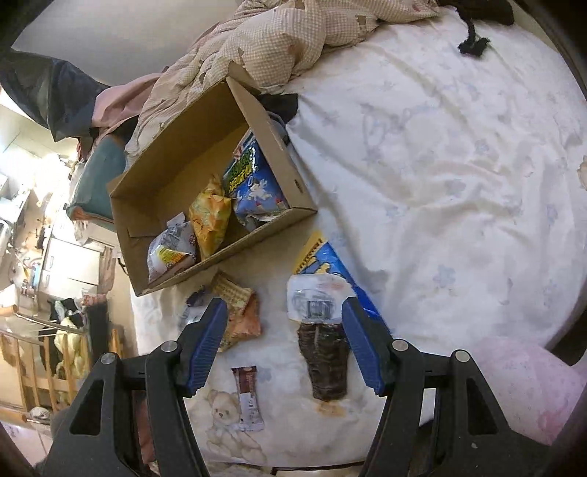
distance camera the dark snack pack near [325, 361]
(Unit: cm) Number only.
18.4
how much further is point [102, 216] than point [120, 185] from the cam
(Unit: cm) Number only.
24.2
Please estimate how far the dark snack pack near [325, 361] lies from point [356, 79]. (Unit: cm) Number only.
40.1
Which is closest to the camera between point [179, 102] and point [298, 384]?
point [298, 384]
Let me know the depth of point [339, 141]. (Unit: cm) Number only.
27.0
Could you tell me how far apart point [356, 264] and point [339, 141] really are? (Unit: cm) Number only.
16.3
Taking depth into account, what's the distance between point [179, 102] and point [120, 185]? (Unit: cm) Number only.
41.7
